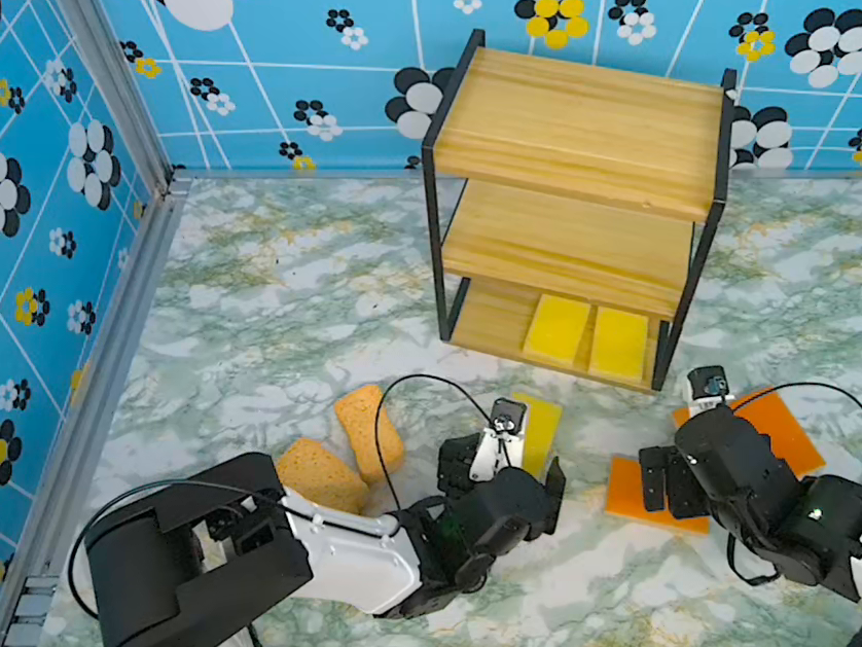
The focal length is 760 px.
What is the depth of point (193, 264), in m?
1.120
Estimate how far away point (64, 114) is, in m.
1.005
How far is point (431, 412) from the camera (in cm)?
97.0
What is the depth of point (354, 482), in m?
0.884
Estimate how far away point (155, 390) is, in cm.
98.8
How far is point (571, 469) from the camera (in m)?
0.920
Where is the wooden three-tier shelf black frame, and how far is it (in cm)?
(548, 177), 75.5 cm
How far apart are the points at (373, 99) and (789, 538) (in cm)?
83.5
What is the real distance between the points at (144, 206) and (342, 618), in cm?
75.1
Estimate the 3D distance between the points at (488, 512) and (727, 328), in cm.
53.1
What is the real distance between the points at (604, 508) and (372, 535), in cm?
39.5
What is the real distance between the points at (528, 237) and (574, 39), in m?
0.341
